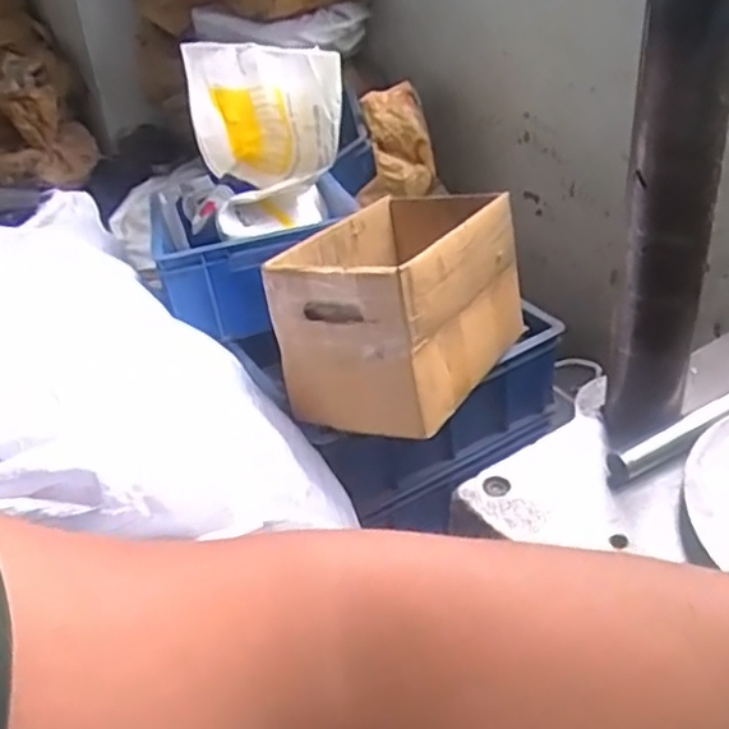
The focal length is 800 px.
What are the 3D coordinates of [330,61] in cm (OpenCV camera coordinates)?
(-4.7, -41.3, 106.2)

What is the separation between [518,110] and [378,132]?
26.8 centimetres

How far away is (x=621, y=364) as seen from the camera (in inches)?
25.68

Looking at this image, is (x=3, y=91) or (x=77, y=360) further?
(x=3, y=91)

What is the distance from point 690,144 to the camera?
1.710 feet

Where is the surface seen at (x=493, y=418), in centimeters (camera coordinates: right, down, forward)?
(17.4, 7.1, 107.2)

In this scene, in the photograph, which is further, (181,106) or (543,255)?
(181,106)

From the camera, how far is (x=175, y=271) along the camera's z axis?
105.5cm

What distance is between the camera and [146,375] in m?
0.88

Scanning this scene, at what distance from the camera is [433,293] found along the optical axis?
84.6 centimetres

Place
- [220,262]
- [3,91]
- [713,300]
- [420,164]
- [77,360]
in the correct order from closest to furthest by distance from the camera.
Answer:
[77,360], [220,262], [713,300], [420,164], [3,91]

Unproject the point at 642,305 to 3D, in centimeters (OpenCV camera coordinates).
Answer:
(21.6, -4.6, 60.7)

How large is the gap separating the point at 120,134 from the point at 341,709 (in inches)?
75.07

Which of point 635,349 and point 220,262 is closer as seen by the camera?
point 635,349

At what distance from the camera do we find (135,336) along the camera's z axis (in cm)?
90.6

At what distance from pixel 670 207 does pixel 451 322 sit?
36.7 centimetres

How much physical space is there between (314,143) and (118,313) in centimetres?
37.5

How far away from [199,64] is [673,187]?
0.80m

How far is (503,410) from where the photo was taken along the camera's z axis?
106.9 centimetres

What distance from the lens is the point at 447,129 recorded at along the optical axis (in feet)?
5.13

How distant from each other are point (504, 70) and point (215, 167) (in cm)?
59.3

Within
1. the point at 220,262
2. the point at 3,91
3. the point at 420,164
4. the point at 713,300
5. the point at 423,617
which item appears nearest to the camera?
the point at 423,617

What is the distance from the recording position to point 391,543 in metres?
0.25
